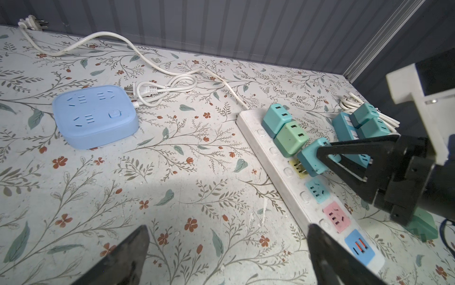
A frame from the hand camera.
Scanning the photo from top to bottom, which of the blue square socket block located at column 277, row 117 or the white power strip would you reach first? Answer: the blue square socket block
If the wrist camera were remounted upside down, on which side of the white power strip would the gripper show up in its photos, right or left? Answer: right
